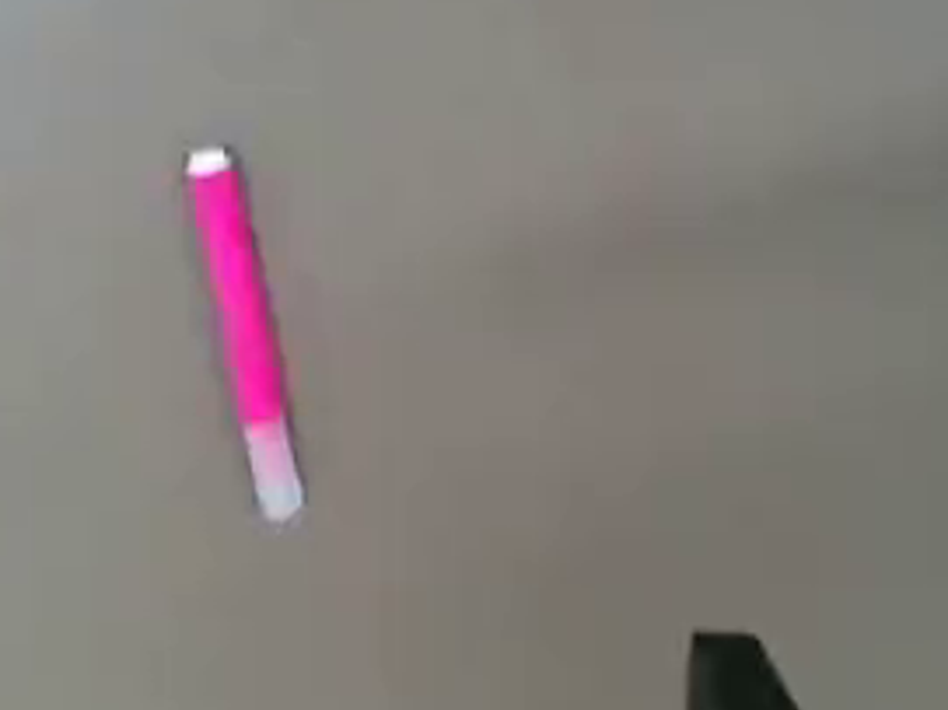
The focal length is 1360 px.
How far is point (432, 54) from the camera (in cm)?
46.5
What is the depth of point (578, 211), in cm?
47.4
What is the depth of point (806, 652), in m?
0.503
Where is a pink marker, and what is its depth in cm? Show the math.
Position in the image: (218, 194)
Opposite edges: (208, 147), (287, 520)
Span in the image = sqrt((287 - 208)^2 + (520 - 147)^2) = 381 px
Actual span ≈ 13.6 cm
Distance from the camera = focal length * actual span / span in the image = 1360 * 13.6 / 381 = 48.5 cm
